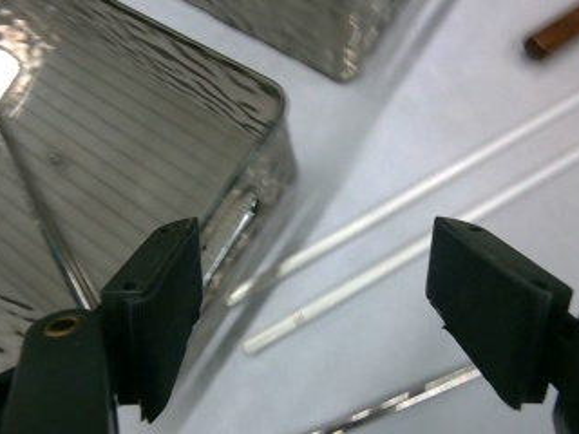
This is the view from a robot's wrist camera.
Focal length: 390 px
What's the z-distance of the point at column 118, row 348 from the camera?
Estimated at 6.8 cm.
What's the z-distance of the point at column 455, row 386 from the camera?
Estimated at 18.8 cm.
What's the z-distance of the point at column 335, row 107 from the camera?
Estimated at 22.2 cm.
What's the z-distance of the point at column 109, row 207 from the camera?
Estimated at 22.5 cm.
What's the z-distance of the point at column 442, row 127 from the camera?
Estimated at 21.2 cm.
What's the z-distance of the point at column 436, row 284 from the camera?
Estimated at 10.1 cm.
